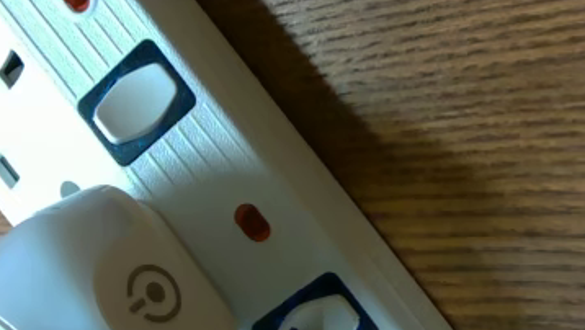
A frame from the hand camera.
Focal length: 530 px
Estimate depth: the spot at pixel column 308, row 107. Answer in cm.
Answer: 10.7 cm from the camera.
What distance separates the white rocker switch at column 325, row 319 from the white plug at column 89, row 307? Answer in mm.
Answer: Around 42 mm.
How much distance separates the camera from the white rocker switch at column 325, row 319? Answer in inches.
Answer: That's 3.9 in.
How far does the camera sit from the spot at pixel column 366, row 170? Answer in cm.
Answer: 10.6 cm or so.
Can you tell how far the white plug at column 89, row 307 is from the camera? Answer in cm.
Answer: I'd say 8.1 cm.
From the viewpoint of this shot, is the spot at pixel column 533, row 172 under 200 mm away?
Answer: Yes
